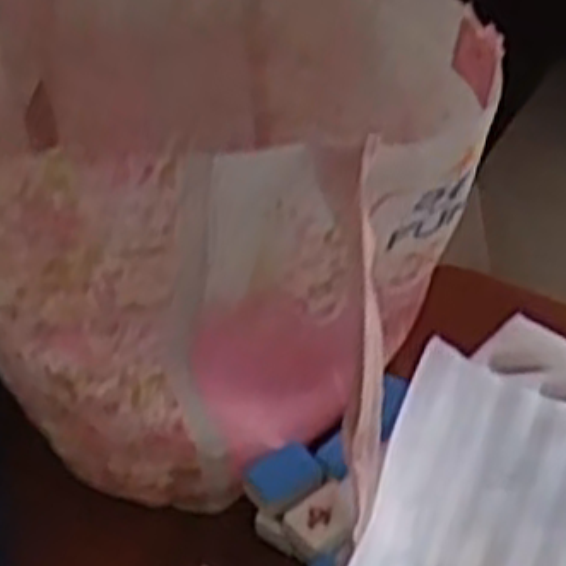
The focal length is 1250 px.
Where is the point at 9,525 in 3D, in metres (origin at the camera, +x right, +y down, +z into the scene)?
(-0.162, 0.144, 0.776)

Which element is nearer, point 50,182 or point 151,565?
point 50,182

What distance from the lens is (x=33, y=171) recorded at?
22.14 inches

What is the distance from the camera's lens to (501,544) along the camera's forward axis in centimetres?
72.1

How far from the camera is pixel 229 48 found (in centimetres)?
74.8

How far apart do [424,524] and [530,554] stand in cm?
6.3

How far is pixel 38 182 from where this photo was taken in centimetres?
57.6

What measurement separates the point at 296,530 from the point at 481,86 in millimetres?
295

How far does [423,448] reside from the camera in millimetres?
742

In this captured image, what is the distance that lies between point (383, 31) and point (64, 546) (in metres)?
0.36

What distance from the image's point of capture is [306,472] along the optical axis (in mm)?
780

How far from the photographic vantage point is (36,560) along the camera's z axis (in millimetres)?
772

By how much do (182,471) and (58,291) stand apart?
0.18 meters

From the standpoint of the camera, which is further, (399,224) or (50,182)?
(399,224)

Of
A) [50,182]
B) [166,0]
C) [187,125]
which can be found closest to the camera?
[50,182]

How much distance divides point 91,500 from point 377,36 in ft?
1.10

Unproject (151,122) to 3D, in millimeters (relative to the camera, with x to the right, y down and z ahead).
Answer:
(-83, -102, 805)

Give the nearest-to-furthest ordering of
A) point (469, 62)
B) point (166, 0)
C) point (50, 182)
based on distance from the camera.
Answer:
point (50, 182), point (469, 62), point (166, 0)

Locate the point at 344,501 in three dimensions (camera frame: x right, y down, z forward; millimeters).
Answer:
(37, 128, 745)

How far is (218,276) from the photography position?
0.66 meters

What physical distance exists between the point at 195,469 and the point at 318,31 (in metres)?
0.27

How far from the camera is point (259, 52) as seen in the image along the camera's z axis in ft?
2.45

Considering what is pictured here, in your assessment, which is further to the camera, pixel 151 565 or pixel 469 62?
pixel 151 565
